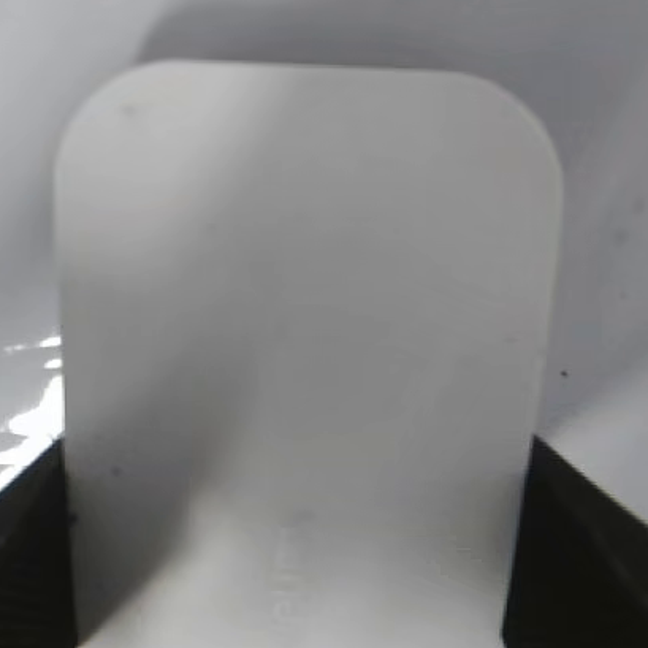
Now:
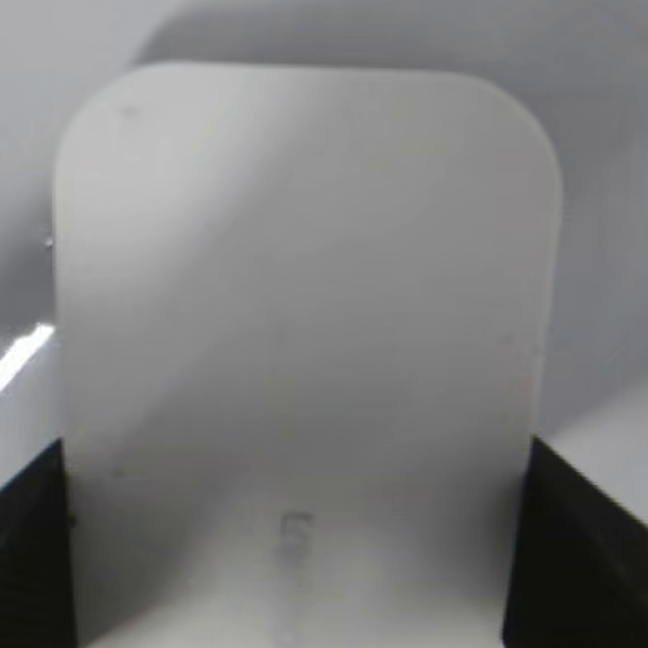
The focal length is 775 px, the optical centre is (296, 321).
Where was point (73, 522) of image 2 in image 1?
on the gripper
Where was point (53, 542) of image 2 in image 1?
on the gripper
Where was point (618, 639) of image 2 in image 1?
on the gripper
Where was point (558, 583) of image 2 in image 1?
on the gripper
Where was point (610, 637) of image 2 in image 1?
on the gripper
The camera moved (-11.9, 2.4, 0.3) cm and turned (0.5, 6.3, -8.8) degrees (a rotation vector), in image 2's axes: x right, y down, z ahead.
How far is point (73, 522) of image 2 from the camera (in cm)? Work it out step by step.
Same point in image 1: it moves with the camera, so can't triangulate
Depth ≈ 10.3 cm
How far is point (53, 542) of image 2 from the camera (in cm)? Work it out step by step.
Same point in image 1: it moves with the camera, so can't triangulate
Depth ≈ 9.6 cm
